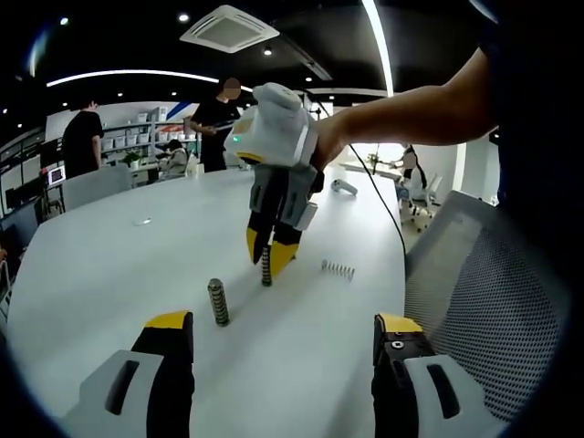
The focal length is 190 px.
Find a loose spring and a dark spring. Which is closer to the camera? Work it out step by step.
Loose spring: pixel (338, 267), depth ≈ 30.3 cm
Dark spring: pixel (265, 265), depth ≈ 24.1 cm
Depths: 24.1 < 30.3
Answer: dark spring
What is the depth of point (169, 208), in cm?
52.6
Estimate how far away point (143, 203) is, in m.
0.571
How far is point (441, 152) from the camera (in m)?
3.427
